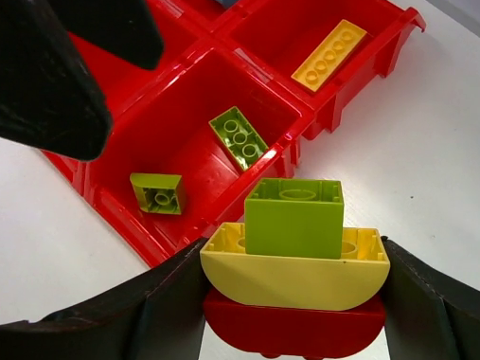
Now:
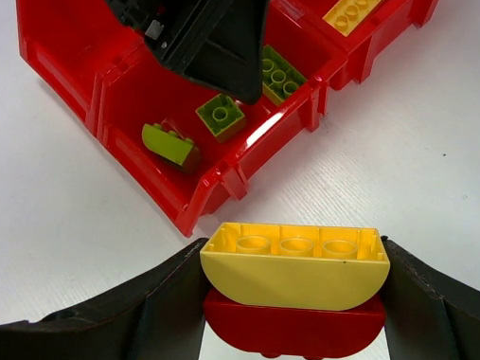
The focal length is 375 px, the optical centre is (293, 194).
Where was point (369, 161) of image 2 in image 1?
hidden
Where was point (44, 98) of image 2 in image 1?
[34, 158]
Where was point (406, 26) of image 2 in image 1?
[371, 77]
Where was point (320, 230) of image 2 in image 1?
moved
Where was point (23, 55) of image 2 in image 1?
hidden
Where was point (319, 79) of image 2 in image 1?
[289, 137]
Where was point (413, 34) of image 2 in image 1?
[378, 85]
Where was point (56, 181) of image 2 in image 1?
[45, 238]
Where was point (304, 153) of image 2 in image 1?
hidden
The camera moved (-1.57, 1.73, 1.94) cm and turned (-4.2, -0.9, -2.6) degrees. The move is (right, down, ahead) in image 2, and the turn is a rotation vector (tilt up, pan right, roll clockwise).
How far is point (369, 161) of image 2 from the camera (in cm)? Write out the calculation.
In image 1: hidden, so can't triangulate
Estimated depth ≈ 33.1 cm
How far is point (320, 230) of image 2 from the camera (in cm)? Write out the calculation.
In image 1: it moved, so can't triangulate
Estimated depth ≈ 14.7 cm
